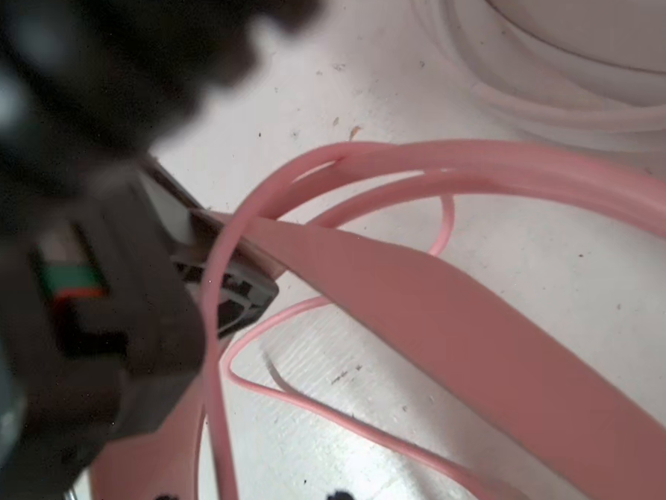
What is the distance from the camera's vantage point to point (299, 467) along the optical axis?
0.25m

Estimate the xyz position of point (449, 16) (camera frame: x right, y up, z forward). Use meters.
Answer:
(0.050, 0.099, 0.235)

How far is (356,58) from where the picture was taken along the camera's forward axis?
10.06 inches

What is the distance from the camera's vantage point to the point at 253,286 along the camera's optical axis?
14.0 cm

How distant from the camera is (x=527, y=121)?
0.703 ft

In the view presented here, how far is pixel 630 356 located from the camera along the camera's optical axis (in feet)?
0.63

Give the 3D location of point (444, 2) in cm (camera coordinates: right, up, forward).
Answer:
(4.8, 10.6, 23.6)

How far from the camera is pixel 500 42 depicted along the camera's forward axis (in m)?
0.22

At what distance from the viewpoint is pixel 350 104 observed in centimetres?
25.4

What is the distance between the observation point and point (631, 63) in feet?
0.66

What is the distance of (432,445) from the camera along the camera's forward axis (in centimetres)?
21.9
